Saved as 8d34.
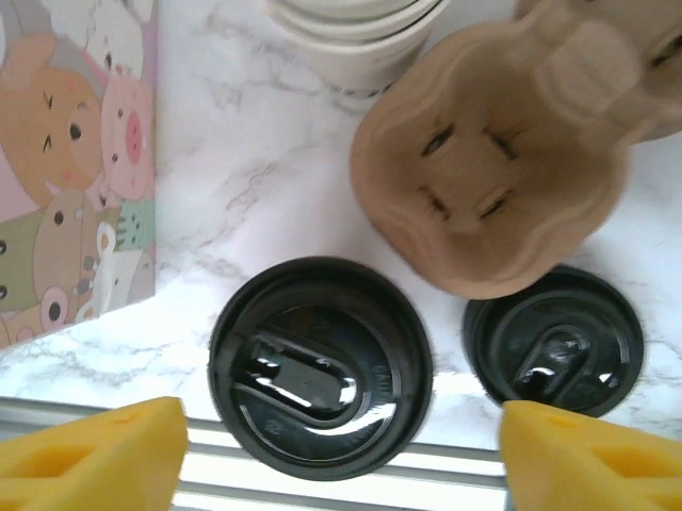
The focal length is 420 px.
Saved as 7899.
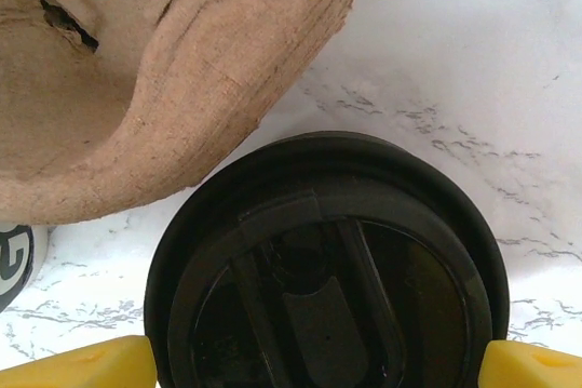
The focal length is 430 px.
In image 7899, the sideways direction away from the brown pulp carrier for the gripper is right.
